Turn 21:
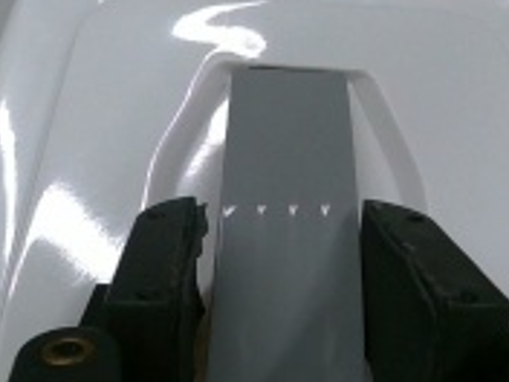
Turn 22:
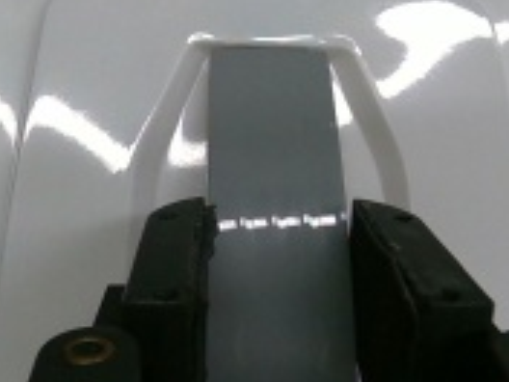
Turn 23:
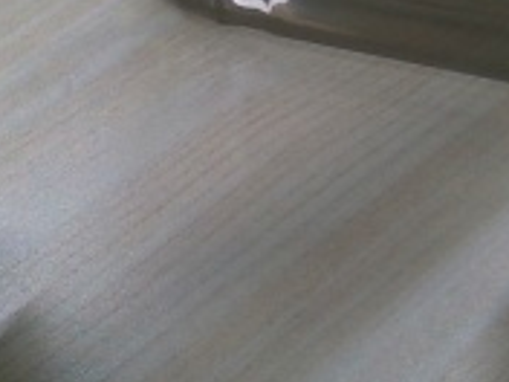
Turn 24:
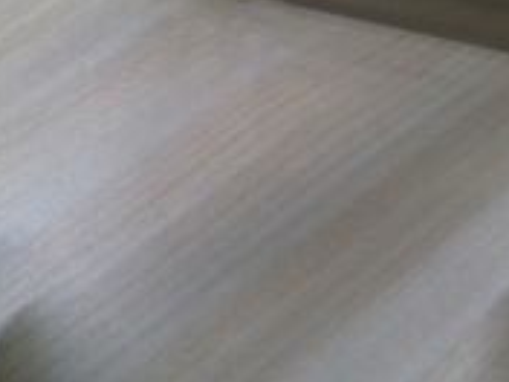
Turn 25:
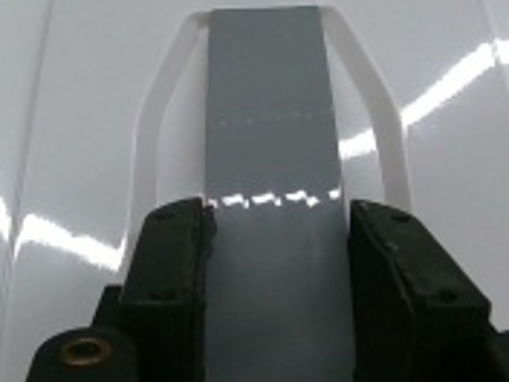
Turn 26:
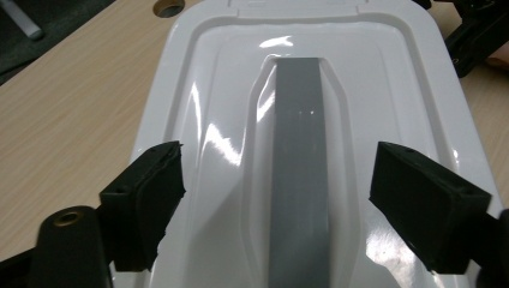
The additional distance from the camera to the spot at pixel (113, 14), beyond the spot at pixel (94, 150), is 96 millimetres.
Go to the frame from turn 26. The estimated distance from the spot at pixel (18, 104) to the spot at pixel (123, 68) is 137 millimetres.
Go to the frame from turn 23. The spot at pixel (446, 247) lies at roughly 111 millimetres from the camera.
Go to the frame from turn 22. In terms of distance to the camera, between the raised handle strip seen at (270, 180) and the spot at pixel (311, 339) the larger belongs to the raised handle strip seen at (270, 180).
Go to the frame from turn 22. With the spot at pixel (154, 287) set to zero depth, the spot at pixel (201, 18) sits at 112 millimetres.
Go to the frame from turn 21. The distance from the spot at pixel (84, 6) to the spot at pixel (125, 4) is 13 millimetres.
